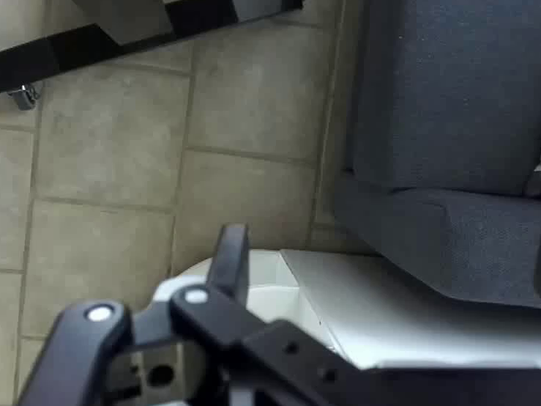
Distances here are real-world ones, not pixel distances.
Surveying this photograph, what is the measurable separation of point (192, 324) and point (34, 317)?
47.86 inches

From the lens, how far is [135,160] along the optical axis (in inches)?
46.15

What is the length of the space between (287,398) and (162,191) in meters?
1.131

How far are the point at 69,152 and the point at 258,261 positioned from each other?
466 millimetres

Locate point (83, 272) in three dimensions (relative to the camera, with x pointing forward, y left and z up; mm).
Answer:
(1194, 408, -151)

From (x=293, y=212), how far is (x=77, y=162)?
1.578ft

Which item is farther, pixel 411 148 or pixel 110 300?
pixel 110 300

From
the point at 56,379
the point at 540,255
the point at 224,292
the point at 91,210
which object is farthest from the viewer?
the point at 91,210

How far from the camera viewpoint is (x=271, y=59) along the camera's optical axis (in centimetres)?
117.2

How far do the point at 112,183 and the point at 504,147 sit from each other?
0.792 meters

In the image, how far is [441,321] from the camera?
32.22 inches

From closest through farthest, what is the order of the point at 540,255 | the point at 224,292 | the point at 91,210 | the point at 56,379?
1. the point at 56,379
2. the point at 224,292
3. the point at 540,255
4. the point at 91,210

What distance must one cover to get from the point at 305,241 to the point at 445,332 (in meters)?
0.508

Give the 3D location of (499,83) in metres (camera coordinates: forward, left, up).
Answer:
(0.777, -0.338, 0.176)

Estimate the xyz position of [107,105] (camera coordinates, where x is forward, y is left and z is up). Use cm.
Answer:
(114.9, 34.5, 20.6)

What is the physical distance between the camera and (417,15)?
0.748m

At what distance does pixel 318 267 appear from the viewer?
42.16 inches

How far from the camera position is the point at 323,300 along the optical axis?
858 mm

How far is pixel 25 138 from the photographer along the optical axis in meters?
1.140

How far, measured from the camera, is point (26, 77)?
3.391 feet

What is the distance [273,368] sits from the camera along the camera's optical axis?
8.7 cm

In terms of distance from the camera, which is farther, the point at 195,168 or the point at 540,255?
the point at 195,168

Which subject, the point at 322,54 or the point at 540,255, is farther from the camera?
the point at 322,54
